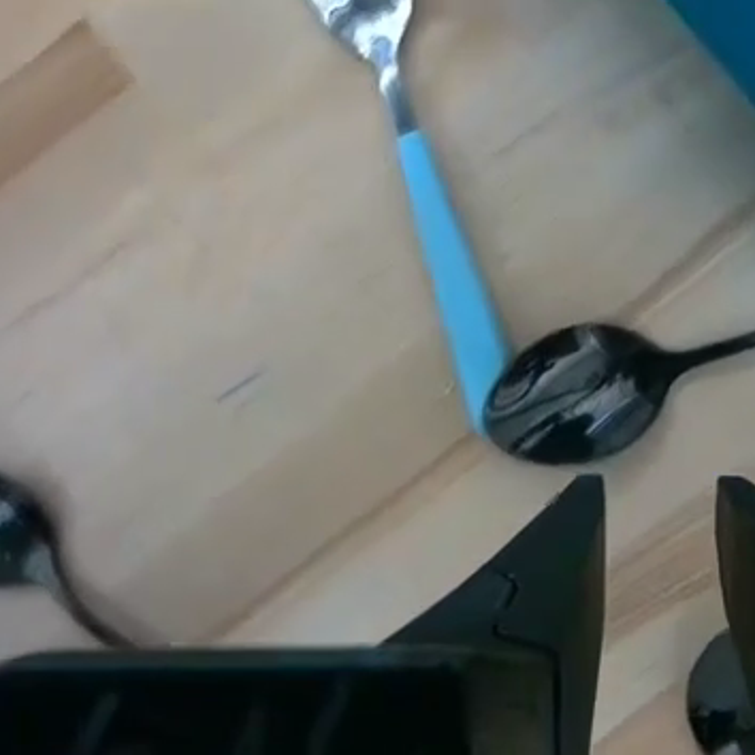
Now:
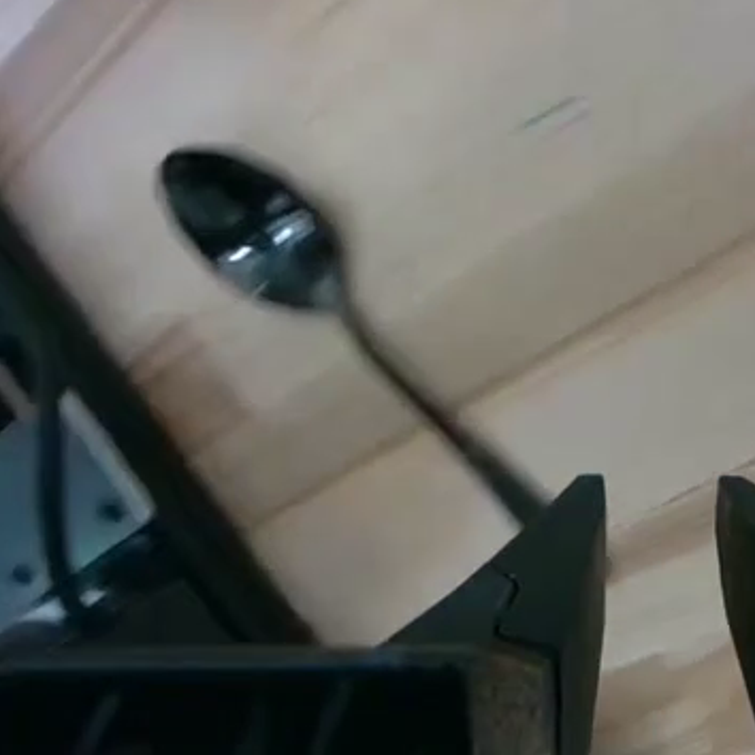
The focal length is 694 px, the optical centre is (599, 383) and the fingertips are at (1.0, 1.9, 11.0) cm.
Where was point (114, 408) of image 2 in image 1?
out of view
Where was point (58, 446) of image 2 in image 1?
out of view
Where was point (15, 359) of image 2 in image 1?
out of view
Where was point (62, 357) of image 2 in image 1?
out of view
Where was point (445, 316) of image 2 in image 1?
[163, 573]
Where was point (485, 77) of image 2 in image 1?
[180, 360]
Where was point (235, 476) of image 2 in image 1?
out of view
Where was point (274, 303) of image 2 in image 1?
out of view
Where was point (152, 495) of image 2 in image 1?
out of view
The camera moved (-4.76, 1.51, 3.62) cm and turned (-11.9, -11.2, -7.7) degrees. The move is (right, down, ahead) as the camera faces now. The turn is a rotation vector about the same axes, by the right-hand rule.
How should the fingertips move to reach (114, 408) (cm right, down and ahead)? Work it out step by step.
Match in image 1: out of view, so can't triangulate
Depth by eye ≈ 22.1 cm
Right of the camera ≈ -15.7 cm
Down from the camera ≈ 0.8 cm
From the fingertips = (right, down, depth) - fingertips = (-15.7, 0.8, 22.1) - (1.0, 1.9, 11.0) = (-16.7, -1.1, 11.1) cm
If I closed now, would that point be between the fingertips? no
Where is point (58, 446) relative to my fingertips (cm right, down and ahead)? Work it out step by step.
Match in image 1: out of view, so can't triangulate
Depth by eye ≈ 21.3 cm
Right of the camera ≈ -16.8 cm
Down from the camera ≈ 2.0 cm
From the fingertips = (right, down, depth) - fingertips = (-16.8, 2.0, 21.3) - (1.0, 1.9, 11.0) = (-17.8, 0.1, 10.3) cm
If I closed now, would that point be between the fingertips? no
